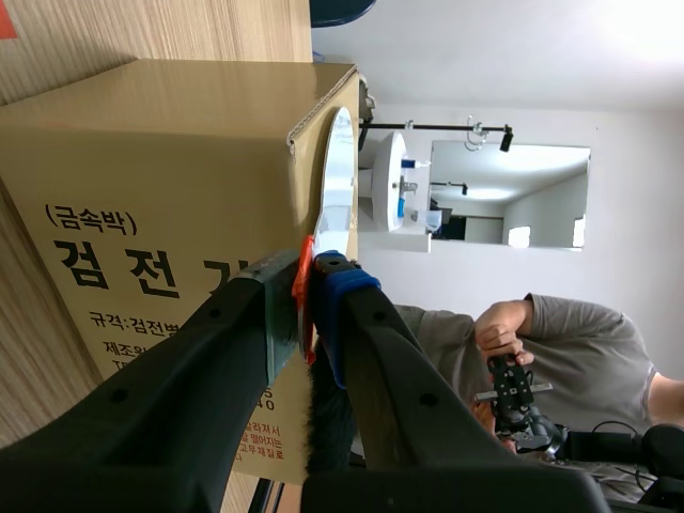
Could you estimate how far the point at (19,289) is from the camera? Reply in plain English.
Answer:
Its depth is about 0.149 m.
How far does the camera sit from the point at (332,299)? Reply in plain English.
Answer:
It's about 0.086 m away.
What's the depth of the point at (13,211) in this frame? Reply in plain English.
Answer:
0.139 m.
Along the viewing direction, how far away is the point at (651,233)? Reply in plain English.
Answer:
I'd estimate 2.226 m.
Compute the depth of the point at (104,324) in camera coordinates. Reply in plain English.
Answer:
Maybe 0.160 m.
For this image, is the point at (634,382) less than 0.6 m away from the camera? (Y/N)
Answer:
N.
